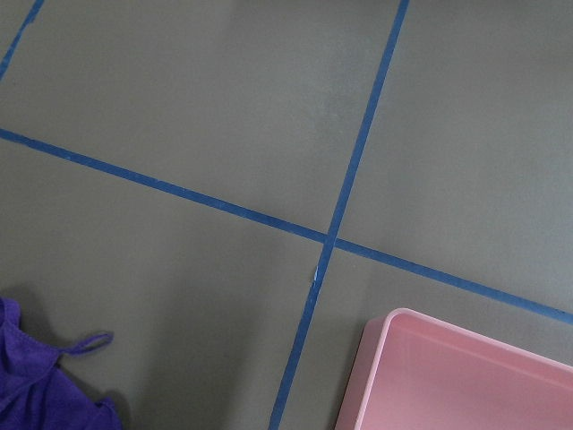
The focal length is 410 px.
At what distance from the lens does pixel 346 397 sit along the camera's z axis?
1.260ft

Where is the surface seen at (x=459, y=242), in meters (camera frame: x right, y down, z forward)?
(0.180, 0.030, 0.433)

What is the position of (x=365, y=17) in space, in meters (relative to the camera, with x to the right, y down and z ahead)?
(0.092, -0.231, 0.487)

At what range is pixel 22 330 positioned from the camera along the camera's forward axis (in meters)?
0.398

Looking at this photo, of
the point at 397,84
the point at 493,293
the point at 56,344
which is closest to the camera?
the point at 56,344

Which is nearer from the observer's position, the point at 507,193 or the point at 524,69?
the point at 507,193

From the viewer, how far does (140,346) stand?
0.400m

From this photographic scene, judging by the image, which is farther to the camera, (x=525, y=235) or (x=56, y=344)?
(x=525, y=235)

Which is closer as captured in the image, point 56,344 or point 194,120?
point 56,344

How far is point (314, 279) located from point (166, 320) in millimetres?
152

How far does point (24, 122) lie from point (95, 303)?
21.2cm

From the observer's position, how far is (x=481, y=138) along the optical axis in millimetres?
459

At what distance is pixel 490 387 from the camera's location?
0.401 meters

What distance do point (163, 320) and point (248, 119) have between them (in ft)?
0.746

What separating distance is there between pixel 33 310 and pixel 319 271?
11.14 inches

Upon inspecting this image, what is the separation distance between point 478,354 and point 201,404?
271 mm

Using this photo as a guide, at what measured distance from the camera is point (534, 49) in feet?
1.594

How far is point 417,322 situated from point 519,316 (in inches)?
5.49

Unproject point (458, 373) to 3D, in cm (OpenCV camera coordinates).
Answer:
(16.7, 15.5, 40.3)

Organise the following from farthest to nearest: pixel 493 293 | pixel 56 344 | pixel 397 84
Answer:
pixel 397 84
pixel 493 293
pixel 56 344

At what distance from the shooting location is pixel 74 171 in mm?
434

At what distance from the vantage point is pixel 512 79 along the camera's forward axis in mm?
476

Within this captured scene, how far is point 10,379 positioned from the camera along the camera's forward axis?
1.209 feet
